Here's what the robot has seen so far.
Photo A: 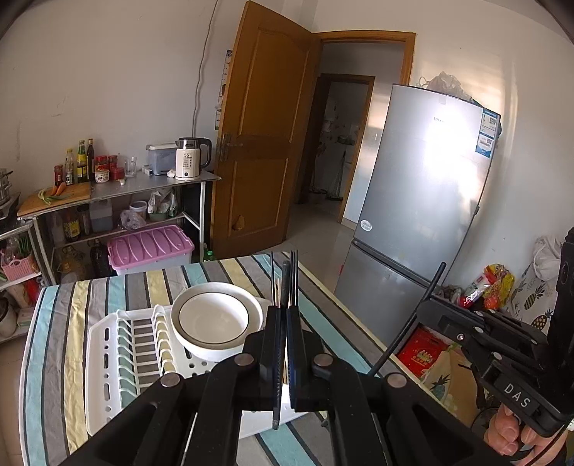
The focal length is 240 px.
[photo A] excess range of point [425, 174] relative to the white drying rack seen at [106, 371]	560 mm
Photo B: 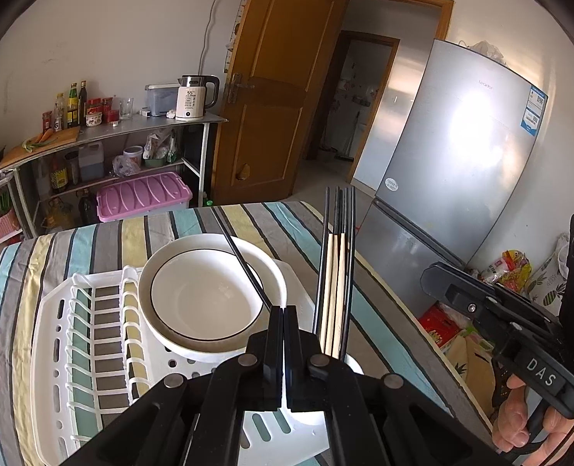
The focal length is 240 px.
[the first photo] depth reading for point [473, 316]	128 mm
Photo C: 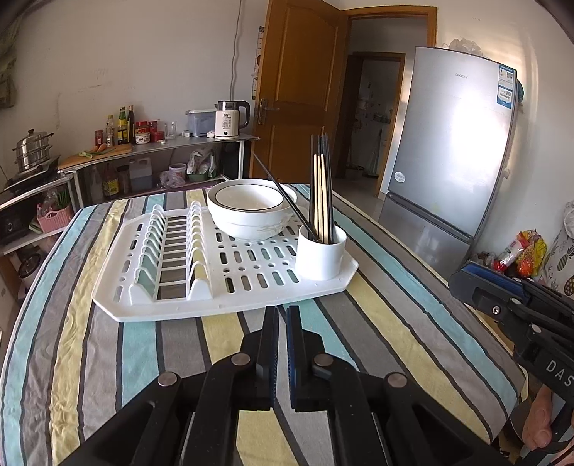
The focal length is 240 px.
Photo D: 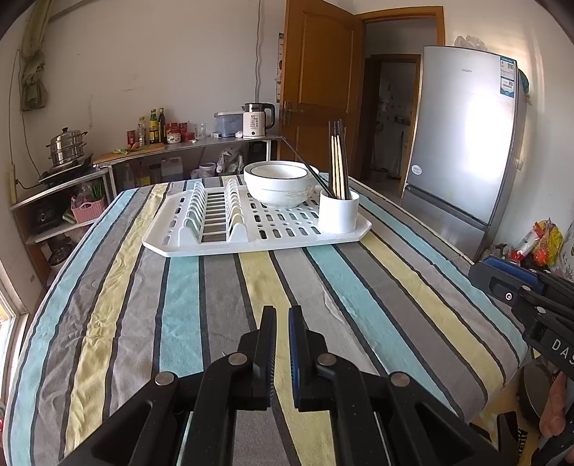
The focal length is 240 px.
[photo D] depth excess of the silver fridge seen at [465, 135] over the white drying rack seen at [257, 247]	401 mm
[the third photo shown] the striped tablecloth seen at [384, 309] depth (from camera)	309 mm
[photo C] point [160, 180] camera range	1435 mm
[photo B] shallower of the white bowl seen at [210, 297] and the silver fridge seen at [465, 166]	the white bowl
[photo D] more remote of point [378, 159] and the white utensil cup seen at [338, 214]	point [378, 159]
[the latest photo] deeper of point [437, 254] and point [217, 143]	point [217, 143]
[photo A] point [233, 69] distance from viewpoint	1176 mm
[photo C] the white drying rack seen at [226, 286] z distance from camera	306 mm
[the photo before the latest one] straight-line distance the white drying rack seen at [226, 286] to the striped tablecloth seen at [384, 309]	226 mm
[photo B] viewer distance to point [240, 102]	1226 mm
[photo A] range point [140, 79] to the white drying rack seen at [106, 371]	1613 mm
